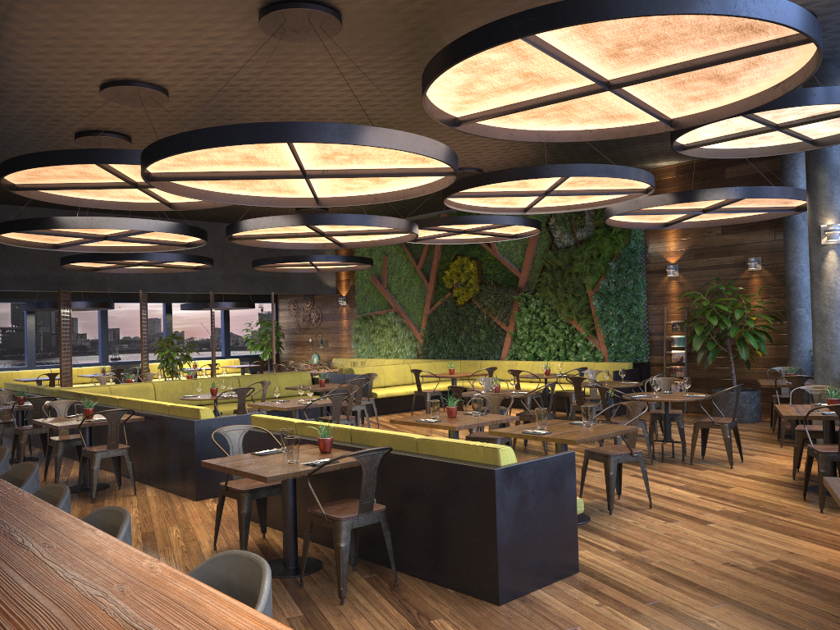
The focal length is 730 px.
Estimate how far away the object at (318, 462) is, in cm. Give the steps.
Endpoints: (303, 464), (331, 459)
Physical span ≈ 19.4 cm
Apparent span = sqrt((331 - 303)^2 + (464 - 459)^2) = 28 px
Distance from the camera = focal length * physical span / apparent span = 730 * 19.4 / 28 = 505.8 cm
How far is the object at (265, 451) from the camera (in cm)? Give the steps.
Endpoints: (251, 454), (282, 449)
Physical span ≈ 23.1 cm
Apparent span = sqrt((282 - 251)^2 + (454 - 449)^2) = 31 px
Distance from the camera = focal length * physical span / apparent span = 730 * 23.1 / 31 = 544.0 cm
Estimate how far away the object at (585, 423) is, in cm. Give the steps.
Endpoints: (569, 422), (597, 424)
Physical span ≈ 25.4 cm
Apparent span = sqrt((597 - 569)^2 + (424 - 422)^2) = 28 px
Distance from the camera = focal length * physical span / apparent span = 730 * 25.4 / 28 = 662.2 cm
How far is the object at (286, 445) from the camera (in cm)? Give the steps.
Endpoints: (287, 428), (287, 452)
Physical span ≈ 17.8 cm
Apparent span = 452 - 428 = 24 px
Distance from the camera = focal length * physical span / apparent span = 730 * 17.8 / 24 = 541.4 cm
